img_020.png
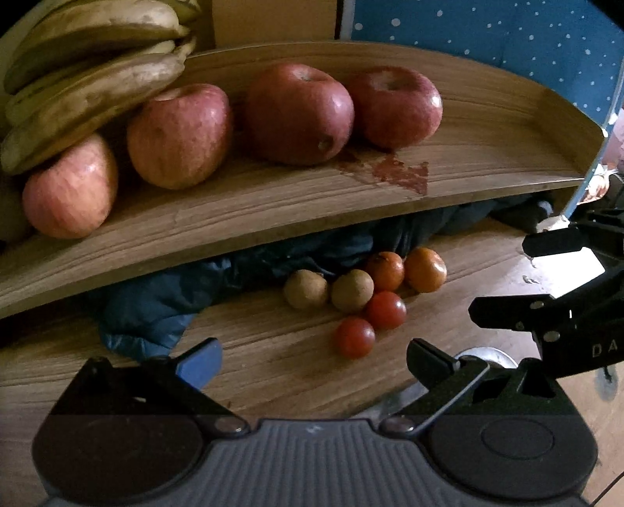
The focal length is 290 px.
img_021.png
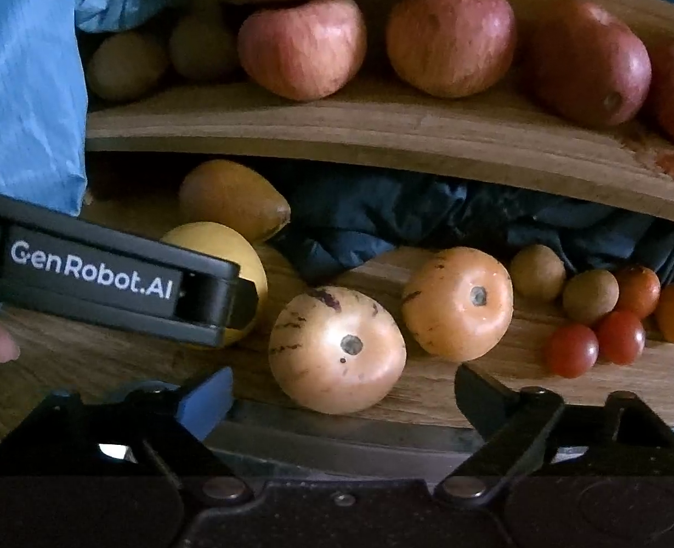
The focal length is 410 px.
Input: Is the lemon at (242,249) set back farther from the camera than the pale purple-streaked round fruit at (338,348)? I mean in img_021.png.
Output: Yes
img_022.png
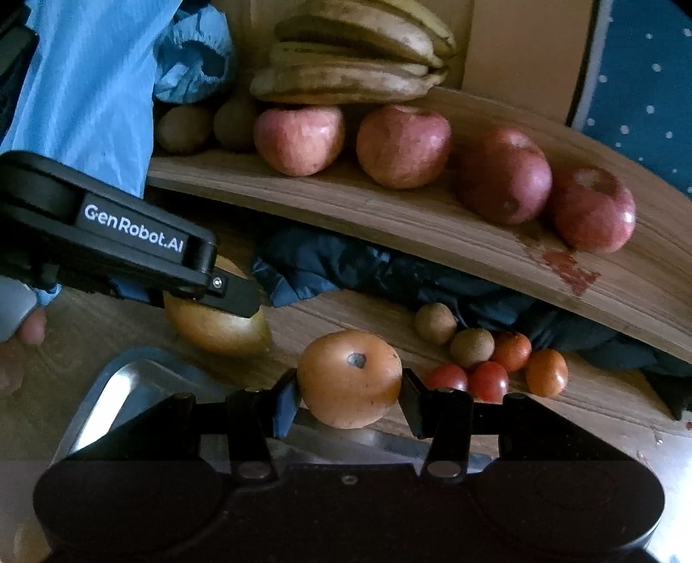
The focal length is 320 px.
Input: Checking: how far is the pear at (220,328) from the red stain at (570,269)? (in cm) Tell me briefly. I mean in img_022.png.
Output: Looks like 21.5 centimeters.
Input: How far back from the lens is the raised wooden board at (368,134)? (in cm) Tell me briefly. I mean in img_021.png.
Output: Roughly 17.9 centimeters.
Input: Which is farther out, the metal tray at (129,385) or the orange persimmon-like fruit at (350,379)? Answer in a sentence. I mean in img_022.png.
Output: The metal tray is farther.
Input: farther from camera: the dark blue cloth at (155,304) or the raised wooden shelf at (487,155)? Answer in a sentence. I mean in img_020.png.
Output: I think the raised wooden shelf.
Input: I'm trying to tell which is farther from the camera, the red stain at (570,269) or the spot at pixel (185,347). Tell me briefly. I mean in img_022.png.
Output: Looks like the spot at pixel (185,347).
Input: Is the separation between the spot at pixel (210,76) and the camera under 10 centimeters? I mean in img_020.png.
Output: No
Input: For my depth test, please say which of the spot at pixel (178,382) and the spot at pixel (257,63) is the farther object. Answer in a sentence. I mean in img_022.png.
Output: I think the spot at pixel (257,63).
